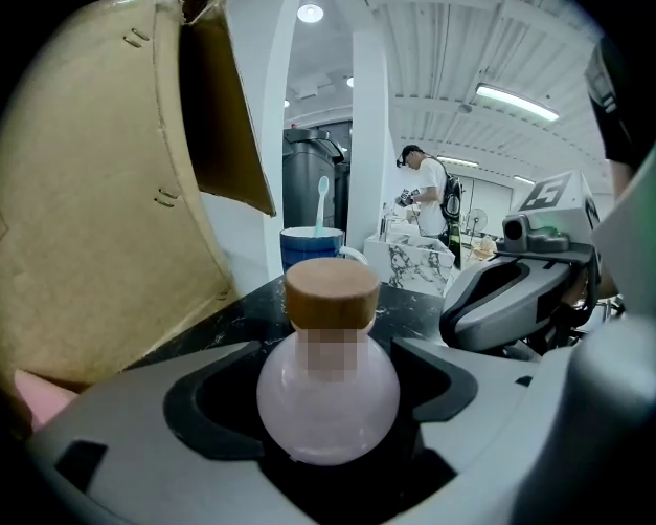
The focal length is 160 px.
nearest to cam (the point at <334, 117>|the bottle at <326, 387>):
the bottle at <326, 387>
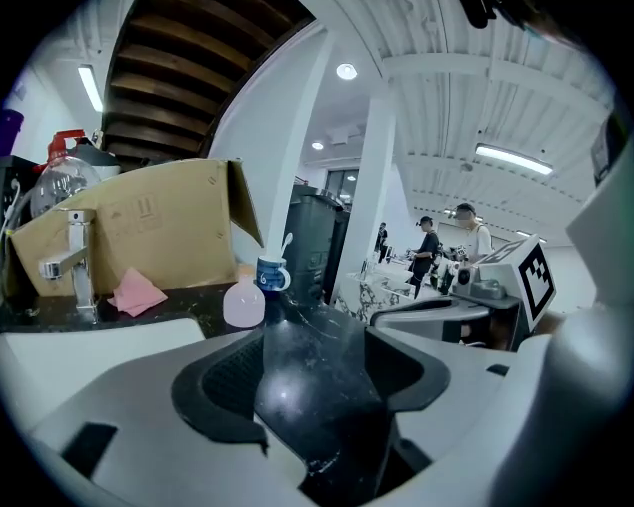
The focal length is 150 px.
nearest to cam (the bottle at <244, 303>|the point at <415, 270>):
the bottle at <244, 303>
